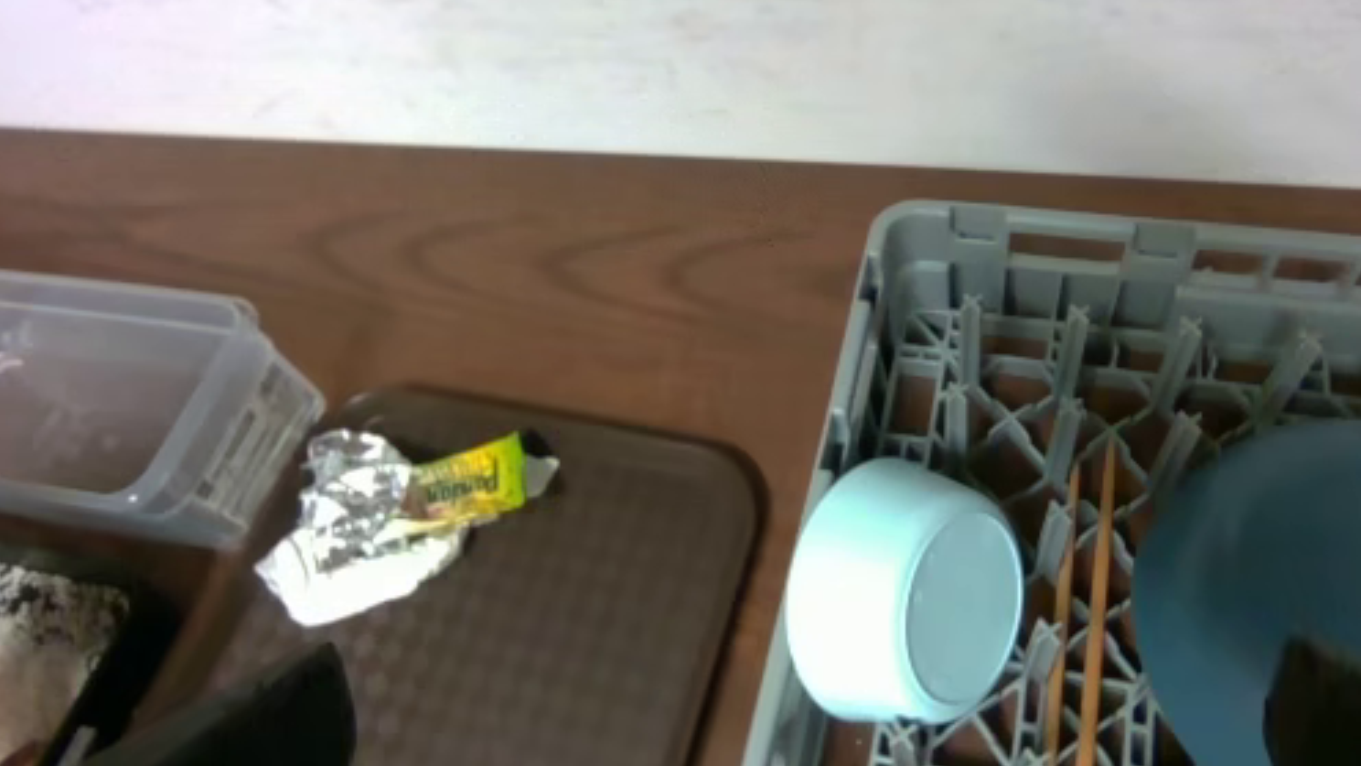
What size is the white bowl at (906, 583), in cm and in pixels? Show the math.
Actual size ~ 10.5 cm
Edge pixels: (904, 462), (904, 715)
Size in pixels = 715 - 462 = 253 px
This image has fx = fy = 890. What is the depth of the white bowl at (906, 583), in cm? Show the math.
Depth = focal length * actual size / size in pixels = 890 * 10.5 / 253 = 36.9 cm
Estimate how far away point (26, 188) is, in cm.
74.8
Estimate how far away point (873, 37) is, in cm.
54.2
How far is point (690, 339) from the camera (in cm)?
58.1
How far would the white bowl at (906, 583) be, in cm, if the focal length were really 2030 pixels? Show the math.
Depth = focal length * actual size / size in pixels = 2030 * 10.5 / 253 = 84.2 cm
